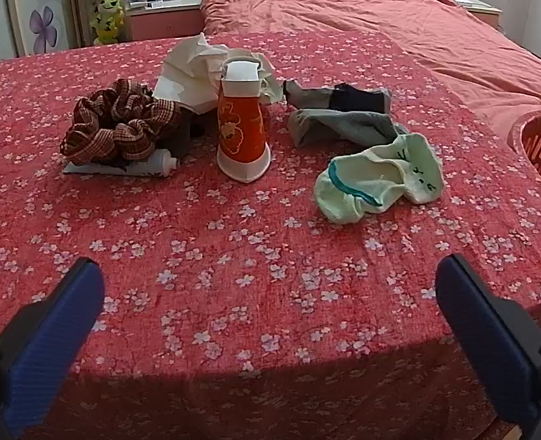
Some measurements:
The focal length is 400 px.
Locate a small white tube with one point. (160, 165)
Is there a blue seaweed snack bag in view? no
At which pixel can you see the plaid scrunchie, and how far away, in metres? (118, 121), 0.342 m
